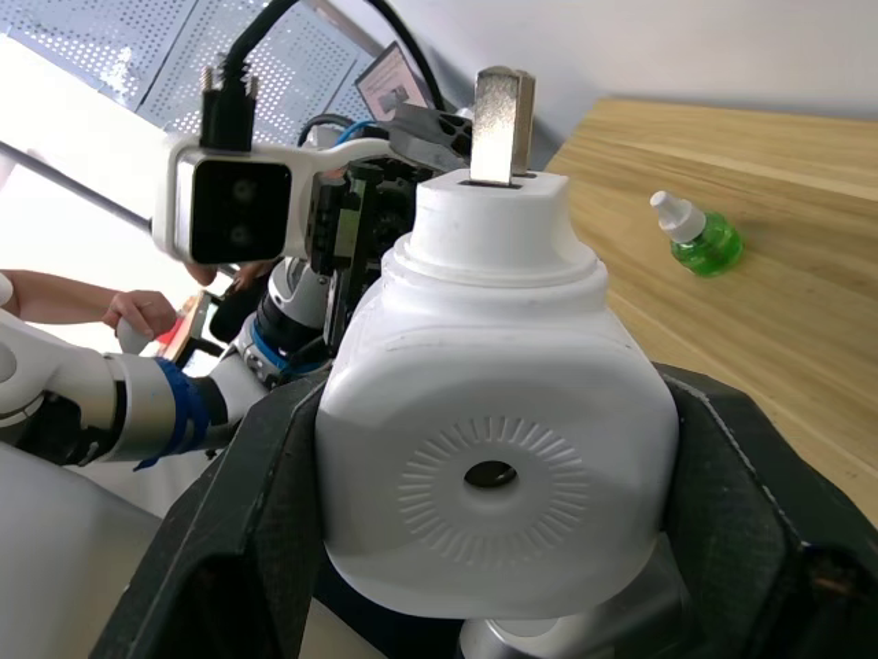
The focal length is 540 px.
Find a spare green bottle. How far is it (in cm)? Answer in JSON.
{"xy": [700, 238], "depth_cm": 38.7}
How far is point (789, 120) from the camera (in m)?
0.424
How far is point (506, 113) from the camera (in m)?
0.081
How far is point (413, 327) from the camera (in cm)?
7.7
